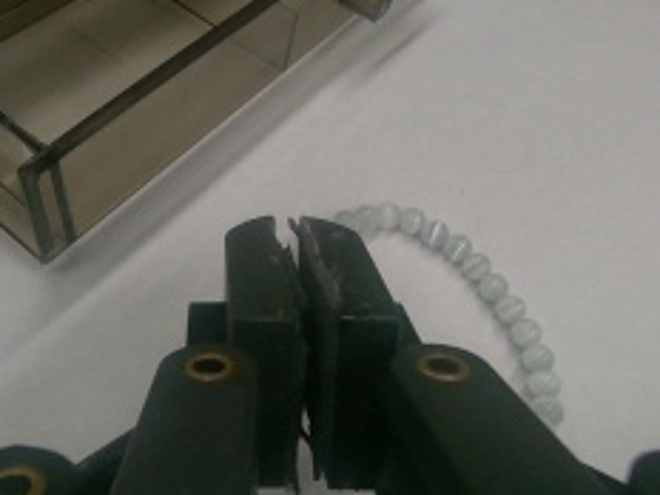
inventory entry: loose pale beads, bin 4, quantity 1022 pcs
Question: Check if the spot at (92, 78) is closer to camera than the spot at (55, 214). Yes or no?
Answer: no

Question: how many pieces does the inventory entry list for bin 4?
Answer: 1022 pcs

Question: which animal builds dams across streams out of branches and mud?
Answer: beavers build dams out of branches and mud.

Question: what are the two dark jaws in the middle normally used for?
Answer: gripping and picking things up

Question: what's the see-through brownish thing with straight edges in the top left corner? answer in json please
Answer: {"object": "clear tinted box or tray"}

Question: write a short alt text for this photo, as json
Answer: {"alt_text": "a dark gripper over a white surface, with a string of pale round beads and a transparent container nearby"}

